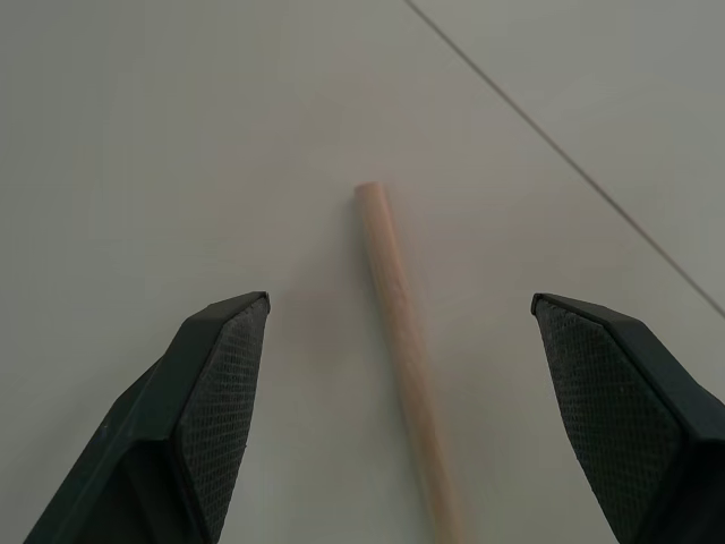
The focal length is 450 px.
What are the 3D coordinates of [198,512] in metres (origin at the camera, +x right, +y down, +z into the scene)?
(-0.023, 0.034, 0.063)

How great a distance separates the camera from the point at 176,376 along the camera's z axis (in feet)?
0.21

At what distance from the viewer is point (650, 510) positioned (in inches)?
2.42

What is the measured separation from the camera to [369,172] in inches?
5.22

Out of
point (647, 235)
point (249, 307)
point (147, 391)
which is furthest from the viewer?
point (647, 235)

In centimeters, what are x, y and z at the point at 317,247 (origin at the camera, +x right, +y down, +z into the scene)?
(-1.2, -0.7, 12.5)

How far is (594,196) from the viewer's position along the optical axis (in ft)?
0.47

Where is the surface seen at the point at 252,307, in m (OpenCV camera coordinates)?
(-0.023, 0.007, 0.092)

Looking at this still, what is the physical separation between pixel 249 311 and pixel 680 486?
75mm

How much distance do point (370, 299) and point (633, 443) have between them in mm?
71

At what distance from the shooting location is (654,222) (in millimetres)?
144

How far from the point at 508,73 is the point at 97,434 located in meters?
0.15

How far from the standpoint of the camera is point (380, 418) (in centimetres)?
11.5

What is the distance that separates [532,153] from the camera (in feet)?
0.47

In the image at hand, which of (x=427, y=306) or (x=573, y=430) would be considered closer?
(x=573, y=430)

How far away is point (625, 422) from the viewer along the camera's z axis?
6.7 cm

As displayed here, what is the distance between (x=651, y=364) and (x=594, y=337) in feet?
0.04

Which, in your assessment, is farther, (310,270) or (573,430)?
(310,270)

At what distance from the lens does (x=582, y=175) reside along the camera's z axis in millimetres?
145

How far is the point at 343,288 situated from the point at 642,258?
9.6 cm

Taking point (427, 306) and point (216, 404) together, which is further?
point (427, 306)

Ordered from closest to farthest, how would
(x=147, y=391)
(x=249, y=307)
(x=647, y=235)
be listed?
(x=147, y=391) < (x=249, y=307) < (x=647, y=235)

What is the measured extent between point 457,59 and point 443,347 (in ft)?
0.32
